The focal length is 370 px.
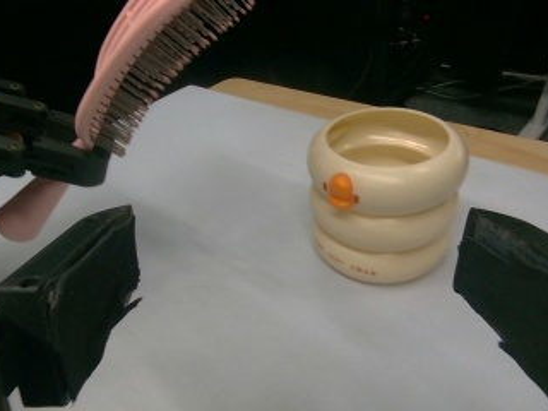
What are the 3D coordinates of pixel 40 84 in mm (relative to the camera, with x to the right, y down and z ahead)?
(-650, -336, 1000)

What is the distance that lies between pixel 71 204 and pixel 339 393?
1.111 ft

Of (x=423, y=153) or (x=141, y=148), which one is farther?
(x=141, y=148)

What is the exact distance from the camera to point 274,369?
0.234m

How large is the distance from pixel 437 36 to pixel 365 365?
6.264ft

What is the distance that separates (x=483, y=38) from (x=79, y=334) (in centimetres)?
183.5

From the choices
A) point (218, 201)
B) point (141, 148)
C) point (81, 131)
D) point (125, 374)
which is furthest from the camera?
point (141, 148)

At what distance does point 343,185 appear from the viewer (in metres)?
0.224

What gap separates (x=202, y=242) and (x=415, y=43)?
5.604ft

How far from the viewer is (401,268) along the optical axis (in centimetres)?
25.7

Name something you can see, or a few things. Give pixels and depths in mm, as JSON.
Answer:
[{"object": "container", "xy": [386, 194], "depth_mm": 219}, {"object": "brush", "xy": [153, 59], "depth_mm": 171}]

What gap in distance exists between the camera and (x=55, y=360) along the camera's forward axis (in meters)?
0.062

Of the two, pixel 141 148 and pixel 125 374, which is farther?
pixel 141 148

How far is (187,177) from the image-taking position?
0.417 meters

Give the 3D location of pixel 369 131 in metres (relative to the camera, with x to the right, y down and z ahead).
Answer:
(0.072, -0.057, 0.287)

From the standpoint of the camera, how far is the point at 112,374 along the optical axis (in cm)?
24.2

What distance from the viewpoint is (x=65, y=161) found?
0.203 meters

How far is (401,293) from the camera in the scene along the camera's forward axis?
0.268 metres
